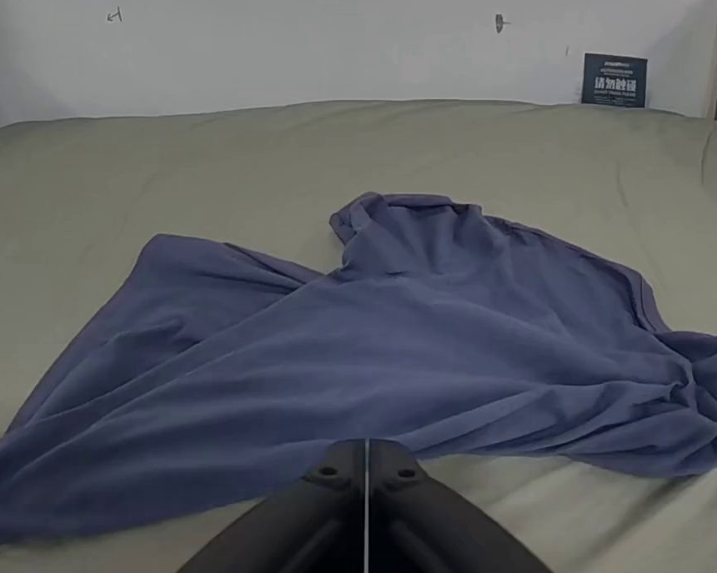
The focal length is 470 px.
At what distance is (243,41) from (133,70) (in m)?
0.329

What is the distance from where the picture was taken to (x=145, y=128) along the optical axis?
94.8 centimetres

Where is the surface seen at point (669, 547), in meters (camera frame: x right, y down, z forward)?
(0.182, 0.162, 0.218)

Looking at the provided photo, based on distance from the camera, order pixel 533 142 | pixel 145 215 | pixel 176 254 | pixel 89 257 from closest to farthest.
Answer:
pixel 176 254 < pixel 89 257 < pixel 145 215 < pixel 533 142

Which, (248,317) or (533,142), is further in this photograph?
(533,142)

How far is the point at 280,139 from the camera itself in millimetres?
813

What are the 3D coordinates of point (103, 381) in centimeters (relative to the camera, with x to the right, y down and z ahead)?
(-20.0, 7.9, 33.7)

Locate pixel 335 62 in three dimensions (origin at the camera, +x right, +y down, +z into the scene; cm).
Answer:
(-5.8, -53.3, 104.6)

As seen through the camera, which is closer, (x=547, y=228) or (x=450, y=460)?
(x=450, y=460)

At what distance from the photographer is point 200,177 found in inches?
26.91

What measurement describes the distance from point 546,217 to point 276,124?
23.07 inches

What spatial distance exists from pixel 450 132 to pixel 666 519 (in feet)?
2.358

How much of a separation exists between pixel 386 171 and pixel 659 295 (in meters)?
0.405

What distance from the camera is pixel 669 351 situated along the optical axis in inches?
12.36

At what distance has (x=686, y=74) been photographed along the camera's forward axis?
0.951 meters

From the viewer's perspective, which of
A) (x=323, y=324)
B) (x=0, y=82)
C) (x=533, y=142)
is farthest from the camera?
(x=0, y=82)

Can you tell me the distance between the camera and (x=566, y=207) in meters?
0.550

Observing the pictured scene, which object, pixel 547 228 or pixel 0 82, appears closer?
pixel 547 228

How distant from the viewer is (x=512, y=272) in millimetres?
418

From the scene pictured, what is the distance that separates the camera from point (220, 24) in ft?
3.310

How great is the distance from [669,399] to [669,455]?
0.137 ft

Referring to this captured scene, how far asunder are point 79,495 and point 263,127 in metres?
0.776

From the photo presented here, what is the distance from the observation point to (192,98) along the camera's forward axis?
1125 millimetres
